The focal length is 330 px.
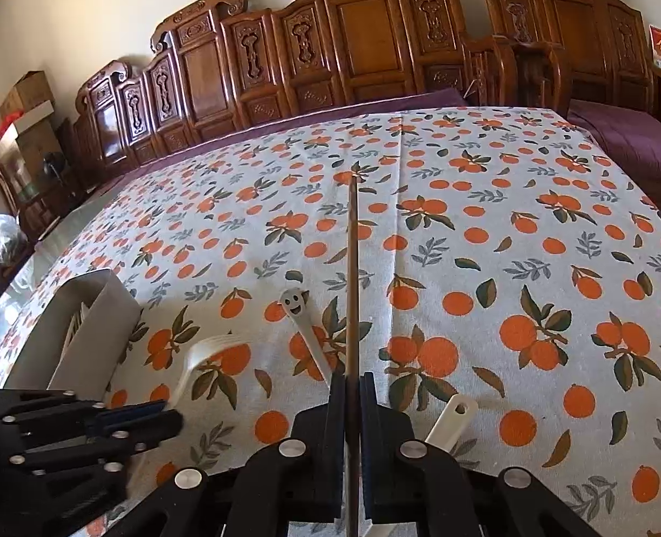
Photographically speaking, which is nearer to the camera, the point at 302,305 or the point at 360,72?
the point at 302,305

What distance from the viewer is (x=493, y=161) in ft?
1.15

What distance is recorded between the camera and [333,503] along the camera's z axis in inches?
2.40

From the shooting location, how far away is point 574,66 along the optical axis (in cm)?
80.5

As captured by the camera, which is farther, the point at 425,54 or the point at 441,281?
the point at 425,54

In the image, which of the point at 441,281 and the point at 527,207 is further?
the point at 527,207

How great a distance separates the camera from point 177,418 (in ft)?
0.57

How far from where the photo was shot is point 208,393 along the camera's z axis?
0.20 meters

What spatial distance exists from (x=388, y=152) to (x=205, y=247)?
0.858ft

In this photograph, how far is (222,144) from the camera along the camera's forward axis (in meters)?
1.15

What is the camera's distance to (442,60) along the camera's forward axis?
97.4 centimetres

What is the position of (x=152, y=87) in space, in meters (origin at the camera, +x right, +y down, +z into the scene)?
(-0.864, -0.893, 1.272)

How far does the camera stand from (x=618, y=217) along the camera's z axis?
229mm

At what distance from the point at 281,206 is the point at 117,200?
1.864 feet

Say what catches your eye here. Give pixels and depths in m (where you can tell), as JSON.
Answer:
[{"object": "orange-print cloth", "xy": [543, 272], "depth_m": 0.208}, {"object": "brown chopstick", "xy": [353, 262]}]

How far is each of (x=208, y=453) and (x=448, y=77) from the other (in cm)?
125.3

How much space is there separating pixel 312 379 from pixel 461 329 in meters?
0.10

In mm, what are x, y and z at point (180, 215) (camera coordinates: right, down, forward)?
(-220, -81, 451)
